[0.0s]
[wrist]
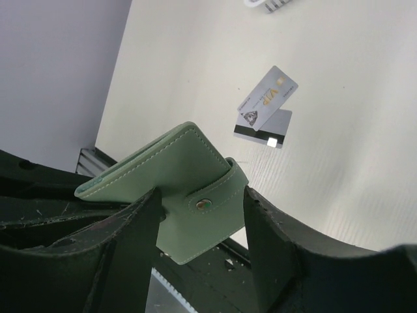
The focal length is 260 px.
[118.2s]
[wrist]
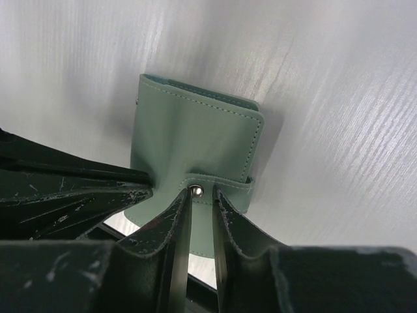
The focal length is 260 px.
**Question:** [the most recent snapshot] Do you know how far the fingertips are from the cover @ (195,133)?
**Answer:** 3.5 cm

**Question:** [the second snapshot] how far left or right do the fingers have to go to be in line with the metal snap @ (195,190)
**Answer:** 0.4 cm to the left

